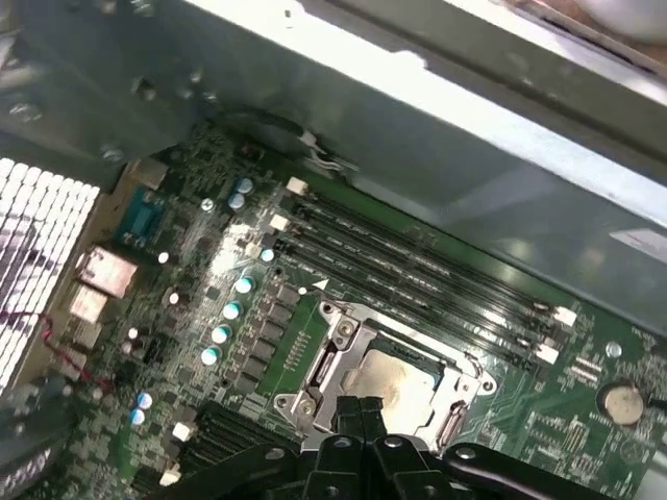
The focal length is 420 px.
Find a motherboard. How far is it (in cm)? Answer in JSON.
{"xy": [255, 292], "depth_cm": 22.0}
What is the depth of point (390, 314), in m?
0.22
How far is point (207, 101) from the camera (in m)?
0.17
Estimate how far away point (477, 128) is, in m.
0.07
